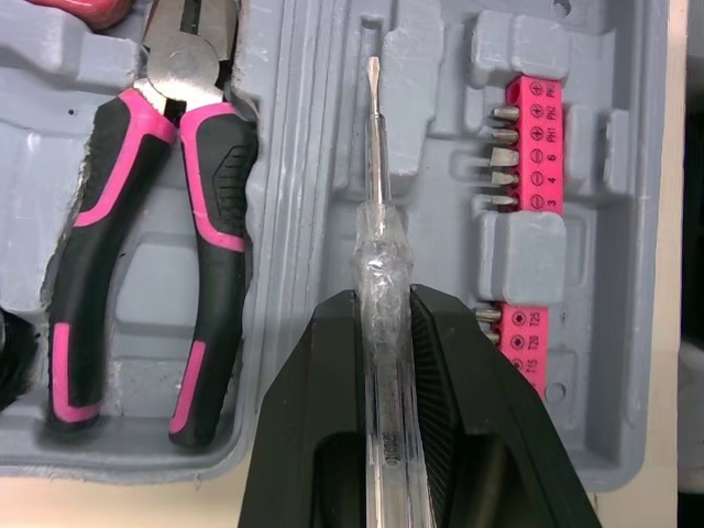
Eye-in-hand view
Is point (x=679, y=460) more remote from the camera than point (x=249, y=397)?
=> Yes
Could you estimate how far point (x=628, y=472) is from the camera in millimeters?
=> 130
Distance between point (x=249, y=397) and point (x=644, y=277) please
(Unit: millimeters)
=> 126
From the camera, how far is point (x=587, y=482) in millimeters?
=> 130
